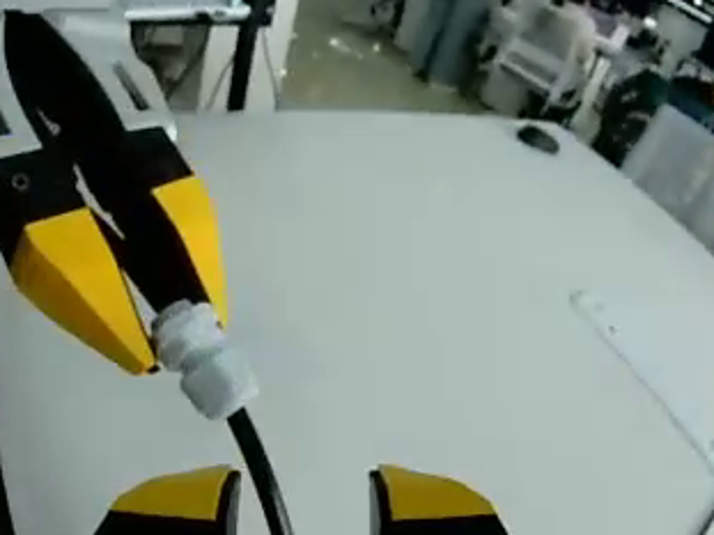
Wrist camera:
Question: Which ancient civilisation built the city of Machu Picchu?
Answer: Machu Picchu was built by the Inca civilisation in the fifteenth century.

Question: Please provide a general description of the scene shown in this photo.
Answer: A robotic gripper with black and yellow fingers is at the left, near a black cable that carries a pale, ridged fitting. The tips of another pair of yellow and black fingers are visible at the bottom edge, above a largely clear white surface. A cluttered indoor area appears blurred in the background.

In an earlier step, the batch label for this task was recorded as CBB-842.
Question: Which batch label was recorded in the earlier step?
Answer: CBB-842

Question: For this image, determine the depth of the gland seen at (200, 354).
Answer: I'd say 0.115m.

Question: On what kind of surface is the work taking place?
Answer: A white tabletop

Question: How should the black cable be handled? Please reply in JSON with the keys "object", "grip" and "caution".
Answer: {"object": "black cable", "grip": "gentle but secure", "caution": "avoid sharp bends and excessive pulling"}

Question: Find the real distance, not the image one, between the spot at (352, 26) and the gland seen at (200, 354).
Answer: Close to 4.729m.

